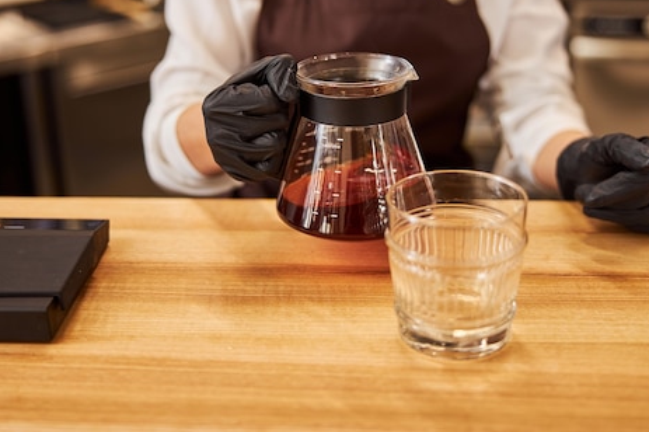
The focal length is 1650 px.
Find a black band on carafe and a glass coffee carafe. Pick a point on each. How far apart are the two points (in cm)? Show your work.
Black band on carafe: at (353, 108), depth ~ 117.3 cm
Glass coffee carafe: at (348, 145), depth ~ 119.3 cm
Offset in the image plane ~ 2.6 cm
Depth offset = 119.3 - 117.3 = 2.0 cm
Distance = sqrt(offset in the image plane**2 + depth offset**2) = sqrt(2.6**2 + 2.0**2) = 3.3 cm
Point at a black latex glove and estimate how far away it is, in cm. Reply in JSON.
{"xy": [624, 180], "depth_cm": 127.9}
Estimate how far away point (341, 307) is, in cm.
116.8
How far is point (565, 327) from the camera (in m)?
1.138
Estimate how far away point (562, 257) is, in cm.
124.3
